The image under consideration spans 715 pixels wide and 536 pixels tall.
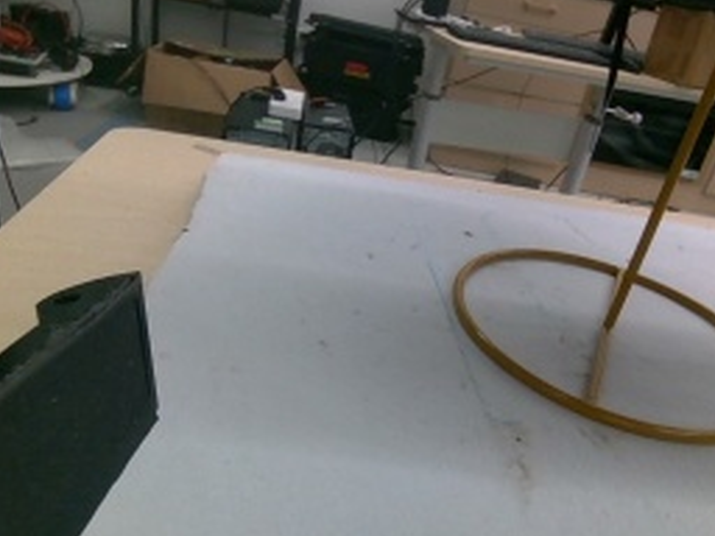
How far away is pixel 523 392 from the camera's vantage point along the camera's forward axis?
25.9cm

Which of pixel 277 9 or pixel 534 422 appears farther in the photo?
pixel 277 9

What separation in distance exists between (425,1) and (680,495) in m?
1.854

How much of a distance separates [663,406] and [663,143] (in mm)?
3021

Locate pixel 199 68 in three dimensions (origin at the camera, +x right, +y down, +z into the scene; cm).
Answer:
(-70.3, -89.4, 273.7)

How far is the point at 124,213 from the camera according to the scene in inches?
15.55

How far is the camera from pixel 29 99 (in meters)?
2.786

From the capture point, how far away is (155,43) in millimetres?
3169

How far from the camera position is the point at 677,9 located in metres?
1.589

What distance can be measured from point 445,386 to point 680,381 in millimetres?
124

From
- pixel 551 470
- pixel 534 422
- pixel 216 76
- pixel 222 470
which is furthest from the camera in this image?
pixel 216 76

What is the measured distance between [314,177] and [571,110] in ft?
7.418

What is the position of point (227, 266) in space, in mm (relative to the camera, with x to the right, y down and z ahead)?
(-67, -1, 317)

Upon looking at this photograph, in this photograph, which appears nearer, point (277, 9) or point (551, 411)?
point (551, 411)

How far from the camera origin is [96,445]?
2.93 inches

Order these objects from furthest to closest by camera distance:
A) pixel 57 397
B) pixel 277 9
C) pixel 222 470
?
1. pixel 277 9
2. pixel 222 470
3. pixel 57 397

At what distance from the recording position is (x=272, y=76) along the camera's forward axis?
275.8 centimetres

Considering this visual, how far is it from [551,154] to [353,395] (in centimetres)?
231.0

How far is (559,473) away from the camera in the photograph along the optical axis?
21.8 centimetres

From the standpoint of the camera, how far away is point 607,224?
1.606 feet

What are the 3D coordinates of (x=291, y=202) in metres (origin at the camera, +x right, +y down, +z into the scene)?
(-0.044, -0.045, 0.414)

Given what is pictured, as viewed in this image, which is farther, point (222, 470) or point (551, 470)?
point (551, 470)

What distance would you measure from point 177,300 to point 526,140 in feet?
7.394
